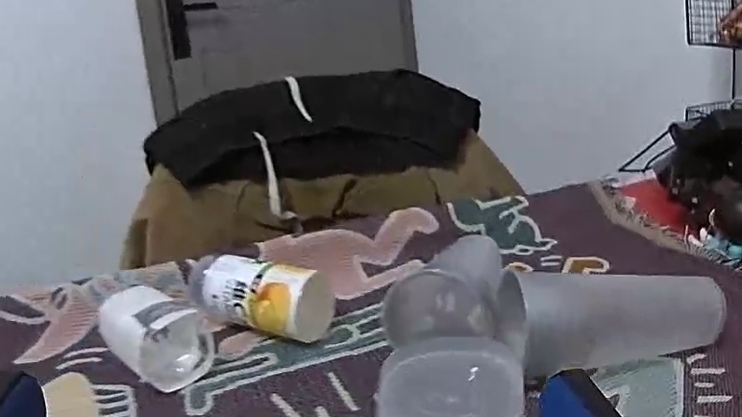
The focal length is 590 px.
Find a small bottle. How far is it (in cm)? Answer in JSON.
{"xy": [284, 302], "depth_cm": 48.9}
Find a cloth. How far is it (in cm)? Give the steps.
Pixel: (386, 119)
Opposite edges: (146, 139), (479, 115)
Apparent span = sqrt((479 - 146)^2 + (139 - 115)^2) = 334 px
Real span: about 48.5 cm
Distance = focal length * real span / apparent span = 590 * 48.5 / 334 = 85.7 cm
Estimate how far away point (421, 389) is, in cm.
20.3
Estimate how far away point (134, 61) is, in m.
1.737
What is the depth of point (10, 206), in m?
1.738
